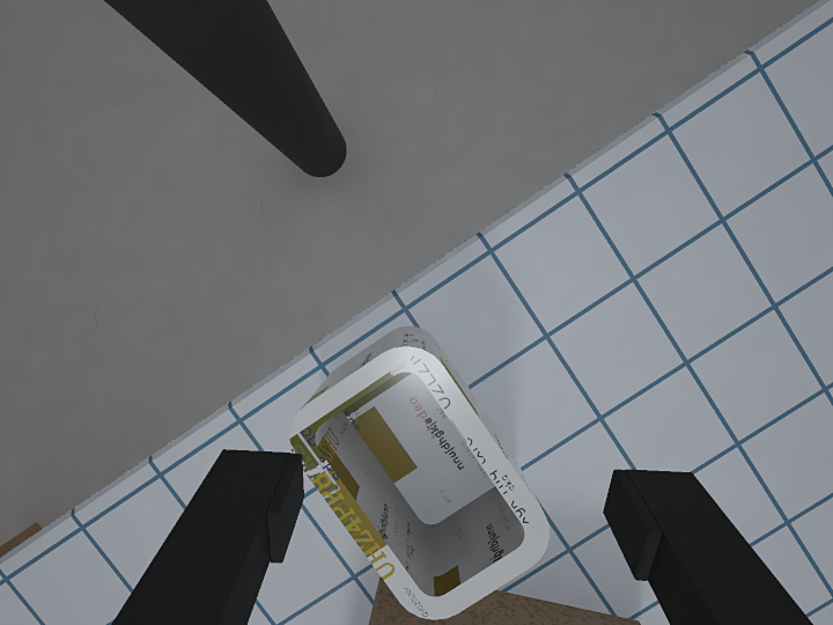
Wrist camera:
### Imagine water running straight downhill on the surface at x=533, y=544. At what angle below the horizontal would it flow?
0°

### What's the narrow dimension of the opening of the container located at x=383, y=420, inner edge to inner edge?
3.5 centimeters

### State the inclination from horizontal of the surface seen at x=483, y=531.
90°

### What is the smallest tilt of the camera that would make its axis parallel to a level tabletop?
85°

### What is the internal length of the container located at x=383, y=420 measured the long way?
6.2 centimeters

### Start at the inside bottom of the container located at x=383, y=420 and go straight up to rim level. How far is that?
3.8 centimeters

